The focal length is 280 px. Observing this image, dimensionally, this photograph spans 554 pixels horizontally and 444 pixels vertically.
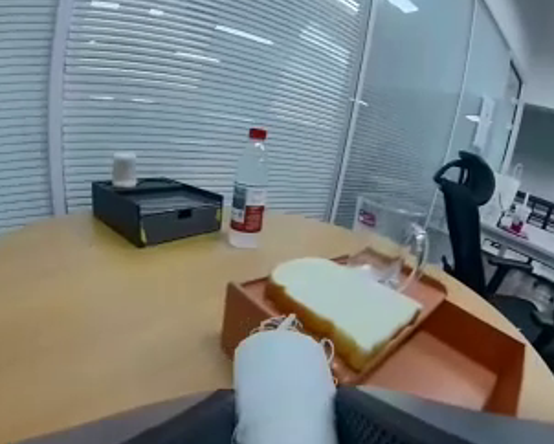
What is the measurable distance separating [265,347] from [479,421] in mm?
76

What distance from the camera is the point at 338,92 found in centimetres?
110.7

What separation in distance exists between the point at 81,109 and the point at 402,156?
1.51 meters

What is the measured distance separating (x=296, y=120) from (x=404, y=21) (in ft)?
2.78

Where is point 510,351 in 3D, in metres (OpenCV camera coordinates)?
(0.286, 0.152, 0.252)

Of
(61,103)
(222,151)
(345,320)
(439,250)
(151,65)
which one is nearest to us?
(345,320)

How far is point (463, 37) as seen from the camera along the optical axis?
1.49m

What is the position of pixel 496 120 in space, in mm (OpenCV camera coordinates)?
(2141, -1049, 2236)

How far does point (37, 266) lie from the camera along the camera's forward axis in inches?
13.96

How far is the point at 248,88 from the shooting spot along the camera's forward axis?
0.90m

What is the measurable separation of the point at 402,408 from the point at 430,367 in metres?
0.27

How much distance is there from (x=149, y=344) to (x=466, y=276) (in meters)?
0.99

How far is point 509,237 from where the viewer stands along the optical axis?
46.82 inches

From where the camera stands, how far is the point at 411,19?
1.19 metres

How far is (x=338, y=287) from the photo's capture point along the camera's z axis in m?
0.26

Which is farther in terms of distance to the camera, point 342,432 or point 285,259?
point 285,259

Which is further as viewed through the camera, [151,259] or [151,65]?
[151,65]

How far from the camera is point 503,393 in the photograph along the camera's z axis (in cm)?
20.5

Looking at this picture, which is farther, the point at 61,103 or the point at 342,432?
the point at 61,103

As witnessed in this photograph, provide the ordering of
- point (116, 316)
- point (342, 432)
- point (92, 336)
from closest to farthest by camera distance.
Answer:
point (342, 432) < point (92, 336) < point (116, 316)

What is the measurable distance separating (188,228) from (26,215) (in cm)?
53.2

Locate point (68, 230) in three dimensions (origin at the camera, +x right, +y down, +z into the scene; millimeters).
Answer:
(-436, 10, 501)

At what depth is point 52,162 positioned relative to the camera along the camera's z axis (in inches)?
24.88
